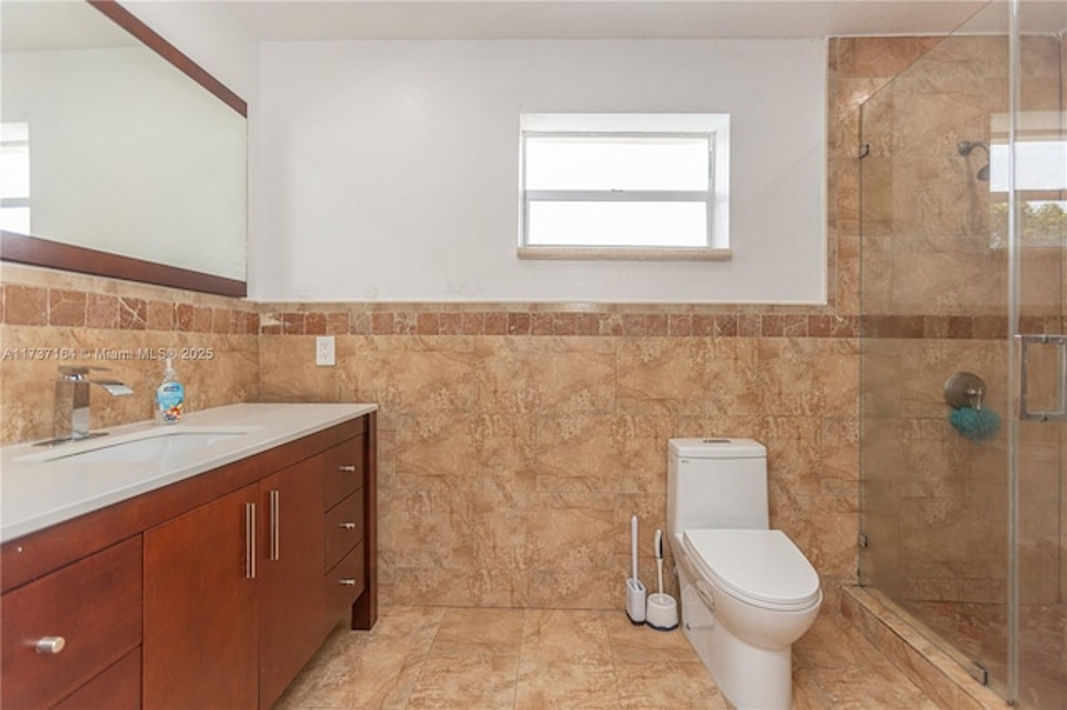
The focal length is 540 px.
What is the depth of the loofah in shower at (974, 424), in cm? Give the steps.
Endpoints: (949, 423), (1001, 422)
Physical size ≈ 16.9 cm
Apparent size = √((1001 − 949)² + (423 − 422)²) = 52 px
Depth = focal length × physical size ÷ apparent size = 540 × 16.9 ÷ 52 = 175.5 cm
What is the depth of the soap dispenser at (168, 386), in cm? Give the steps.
Endpoints: (170, 357), (170, 423)
Physical size ≈ 20.2 cm
Apparent size = 423 − 357 = 66 px
Depth = focal length × physical size ÷ apparent size = 540 × 20.2 ÷ 66 = 165.3 cm
